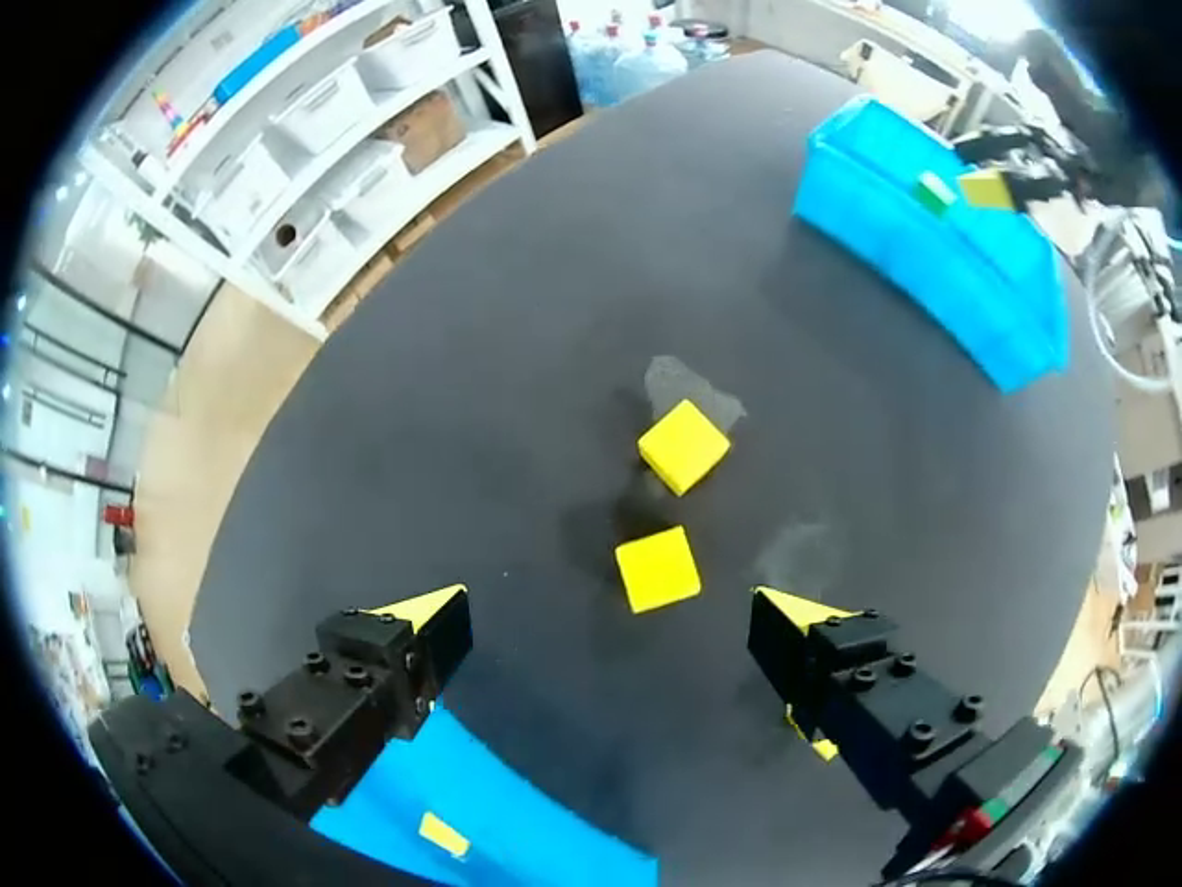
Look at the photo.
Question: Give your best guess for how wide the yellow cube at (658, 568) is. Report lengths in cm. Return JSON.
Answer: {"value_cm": 3.2}

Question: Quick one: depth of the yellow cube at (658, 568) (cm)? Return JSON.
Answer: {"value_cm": 16.0}

